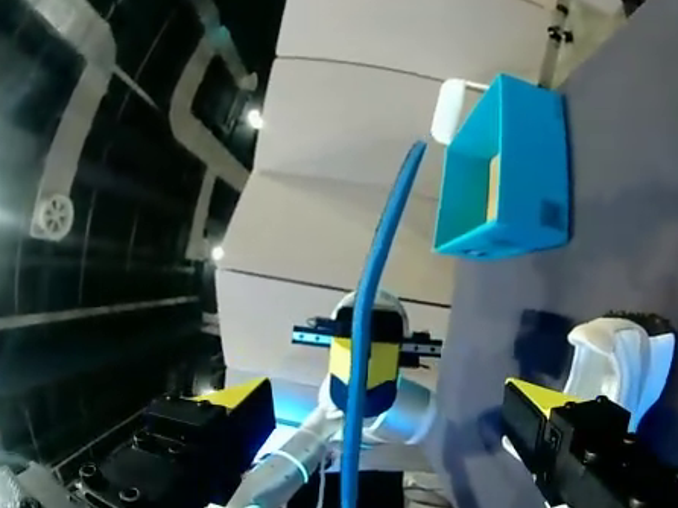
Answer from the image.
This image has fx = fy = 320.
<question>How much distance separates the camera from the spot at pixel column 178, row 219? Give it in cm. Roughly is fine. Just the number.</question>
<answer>523</answer>
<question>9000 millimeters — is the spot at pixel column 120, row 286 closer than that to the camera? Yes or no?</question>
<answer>yes</answer>
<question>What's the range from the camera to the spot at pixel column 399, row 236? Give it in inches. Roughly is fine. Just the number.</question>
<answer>74</answer>
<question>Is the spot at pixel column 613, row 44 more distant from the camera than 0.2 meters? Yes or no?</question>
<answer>yes</answer>
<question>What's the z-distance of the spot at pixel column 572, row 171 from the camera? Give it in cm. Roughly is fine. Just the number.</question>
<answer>42</answer>
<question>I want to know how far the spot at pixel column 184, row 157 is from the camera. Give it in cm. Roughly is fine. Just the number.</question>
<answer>487</answer>
